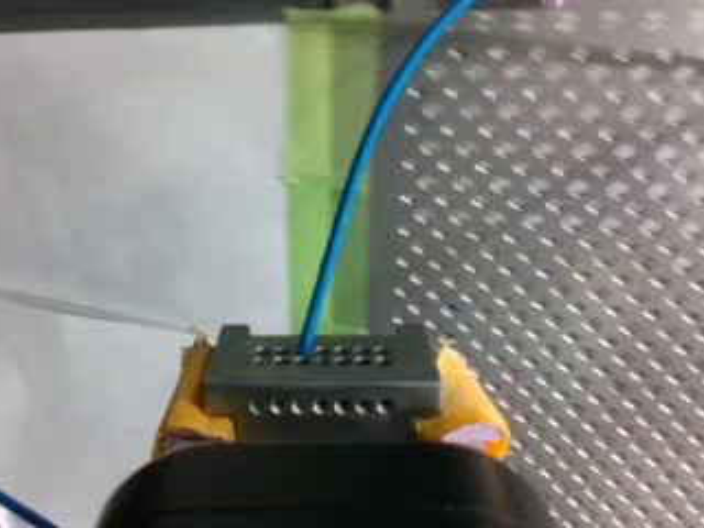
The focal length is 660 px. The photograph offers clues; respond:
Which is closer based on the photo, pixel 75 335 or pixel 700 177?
pixel 700 177

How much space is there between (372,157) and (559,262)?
0.122 m

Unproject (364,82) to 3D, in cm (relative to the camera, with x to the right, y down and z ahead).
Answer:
(0.6, -10.0, 37.0)

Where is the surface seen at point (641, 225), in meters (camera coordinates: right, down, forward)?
(0.155, -0.020, 0.368)

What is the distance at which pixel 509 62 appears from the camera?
0.352m

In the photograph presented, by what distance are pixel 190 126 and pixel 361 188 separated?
112 mm

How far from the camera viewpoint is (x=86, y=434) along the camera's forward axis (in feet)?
1.735

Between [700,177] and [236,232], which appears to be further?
[236,232]

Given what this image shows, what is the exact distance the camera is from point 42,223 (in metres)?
0.457

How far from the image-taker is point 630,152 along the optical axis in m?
0.356

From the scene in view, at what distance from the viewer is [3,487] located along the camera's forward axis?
589 mm

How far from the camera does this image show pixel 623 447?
41.9cm

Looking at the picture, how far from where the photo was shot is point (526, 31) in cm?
34.5

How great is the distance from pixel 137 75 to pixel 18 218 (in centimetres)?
14.8

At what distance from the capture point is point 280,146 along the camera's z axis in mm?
393

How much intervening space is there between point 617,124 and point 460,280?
0.388 feet

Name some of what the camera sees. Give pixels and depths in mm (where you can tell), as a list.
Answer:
- blue cable [359,174]
- connector [322,368]
- perforated table [610,273]: 381 mm

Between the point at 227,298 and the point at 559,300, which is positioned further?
the point at 227,298
